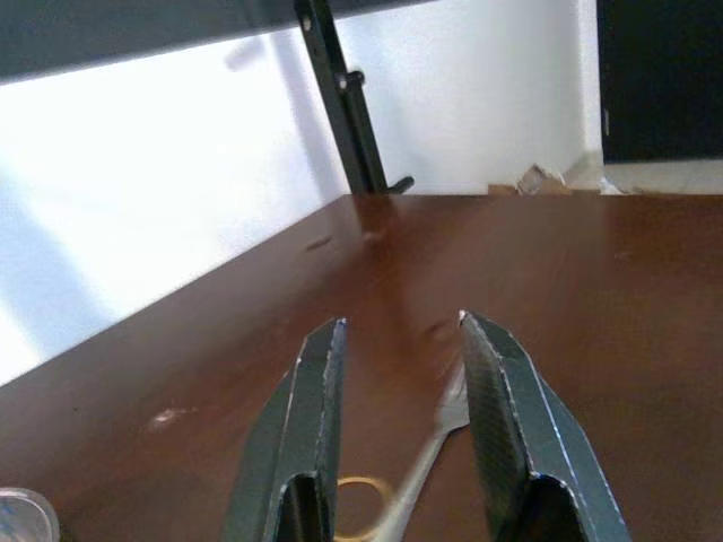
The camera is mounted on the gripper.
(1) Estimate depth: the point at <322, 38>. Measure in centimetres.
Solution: About 81 cm
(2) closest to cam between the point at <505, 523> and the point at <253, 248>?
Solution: The point at <505, 523>
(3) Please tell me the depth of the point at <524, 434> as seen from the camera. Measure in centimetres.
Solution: About 7 cm
